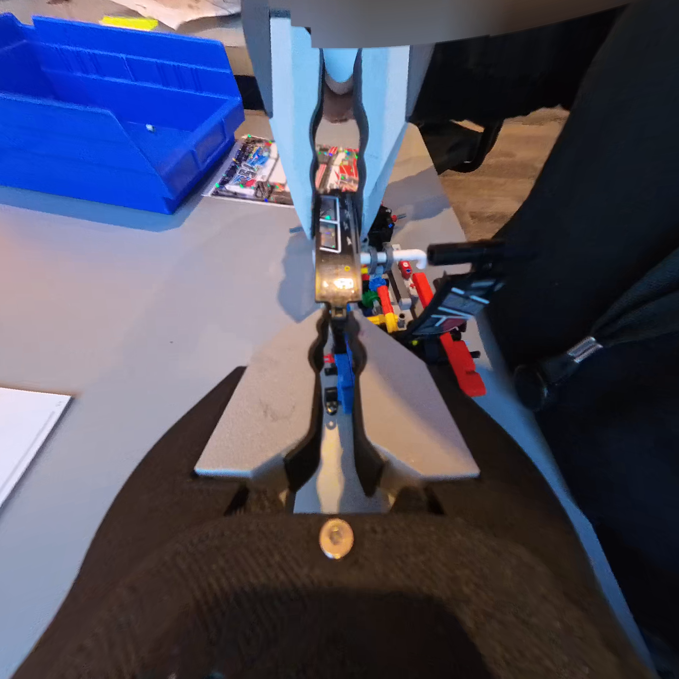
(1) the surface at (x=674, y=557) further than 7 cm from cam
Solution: Yep
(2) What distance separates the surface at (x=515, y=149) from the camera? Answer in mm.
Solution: 1943 mm
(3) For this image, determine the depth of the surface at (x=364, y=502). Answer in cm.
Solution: 18 cm
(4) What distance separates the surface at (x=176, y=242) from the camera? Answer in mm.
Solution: 298 mm
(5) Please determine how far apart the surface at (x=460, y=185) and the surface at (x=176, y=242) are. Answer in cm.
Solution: 180 cm
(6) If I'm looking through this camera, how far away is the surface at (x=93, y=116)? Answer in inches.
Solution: 9 in
